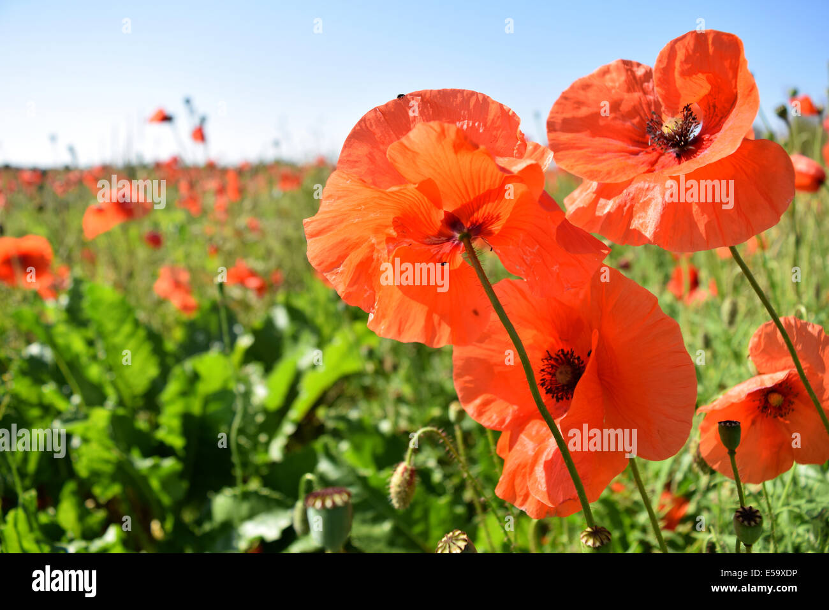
Q: Give an estimate of the distance between the thin green plant stalk seen at (528, 375) and the spot at pixel (702, 105).
A: About 4 inches.
Q: Camera-wise, the poppy seed pod seen at (330, 517) or the thin green plant stalk seen at (528, 375), which is closer?
A: The thin green plant stalk.
Q: Please determine how far apart the spot at pixel (458, 221) and the poppy seed pod seen at (330, 517) are.
A: About 4 inches.
Q: Camera-to-dark poppy center seen at (674, 132) range?
A: About 10 inches.
Q: Give me the range from the camera to the spot at pixel (702, 105).
A: About 10 inches.
Q: Guess how far the spot at pixel (680, 104) is from the lens.
A: About 10 inches.
Q: distance camera the spot at pixel (458, 221)
A: About 9 inches.
